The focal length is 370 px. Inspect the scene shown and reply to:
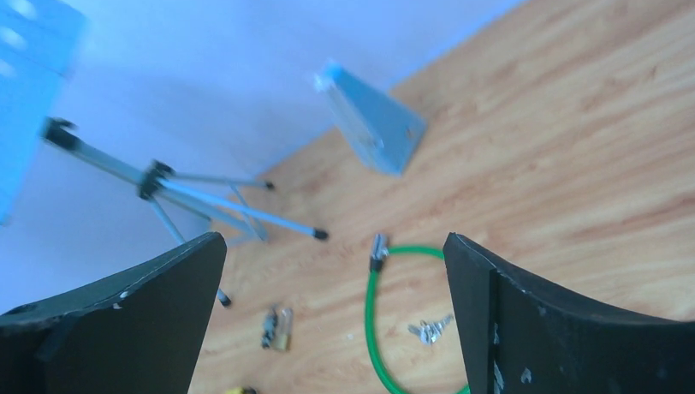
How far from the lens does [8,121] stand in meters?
0.452

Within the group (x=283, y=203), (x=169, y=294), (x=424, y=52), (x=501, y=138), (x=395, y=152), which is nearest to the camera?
(x=169, y=294)

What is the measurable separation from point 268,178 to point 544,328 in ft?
3.051

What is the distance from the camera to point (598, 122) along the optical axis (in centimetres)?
45.4

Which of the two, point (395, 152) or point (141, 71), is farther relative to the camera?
point (141, 71)

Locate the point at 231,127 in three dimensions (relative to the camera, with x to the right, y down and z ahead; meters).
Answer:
(-0.280, -0.168, 0.883)

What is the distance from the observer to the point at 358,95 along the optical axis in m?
0.558

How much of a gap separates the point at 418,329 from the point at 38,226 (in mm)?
851

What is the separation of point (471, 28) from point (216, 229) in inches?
31.82

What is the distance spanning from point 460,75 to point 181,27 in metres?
0.527

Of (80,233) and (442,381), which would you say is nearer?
(442,381)

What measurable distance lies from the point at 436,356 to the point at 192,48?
69.8cm

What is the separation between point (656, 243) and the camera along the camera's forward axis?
36.1 centimetres

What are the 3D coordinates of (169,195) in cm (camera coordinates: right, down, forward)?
(-31.8, -0.2, 64.9)

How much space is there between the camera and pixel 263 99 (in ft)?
2.694

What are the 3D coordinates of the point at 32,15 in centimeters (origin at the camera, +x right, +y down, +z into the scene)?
(-35.4, -20.4, 40.7)

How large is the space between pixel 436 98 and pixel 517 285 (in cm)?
63.3

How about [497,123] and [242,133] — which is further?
[242,133]

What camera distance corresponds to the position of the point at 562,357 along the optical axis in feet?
0.213

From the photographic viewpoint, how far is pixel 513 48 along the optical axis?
603 mm

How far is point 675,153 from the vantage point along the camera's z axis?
0.386m

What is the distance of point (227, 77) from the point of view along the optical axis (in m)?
0.773

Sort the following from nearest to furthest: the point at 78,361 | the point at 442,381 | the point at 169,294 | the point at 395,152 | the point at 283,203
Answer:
the point at 78,361 < the point at 169,294 < the point at 442,381 < the point at 395,152 < the point at 283,203
